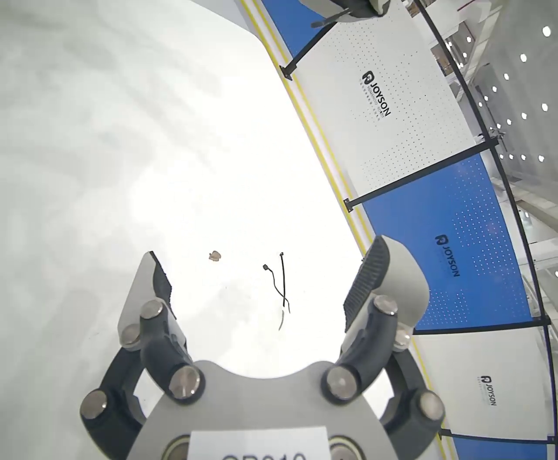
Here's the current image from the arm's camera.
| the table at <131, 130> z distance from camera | 19.9 cm |
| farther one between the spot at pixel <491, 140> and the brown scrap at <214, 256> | the spot at pixel <491, 140> |
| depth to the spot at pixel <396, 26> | 126.5 cm |
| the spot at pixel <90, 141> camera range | 17.1 cm |
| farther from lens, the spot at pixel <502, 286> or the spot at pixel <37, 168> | the spot at pixel <502, 286> |
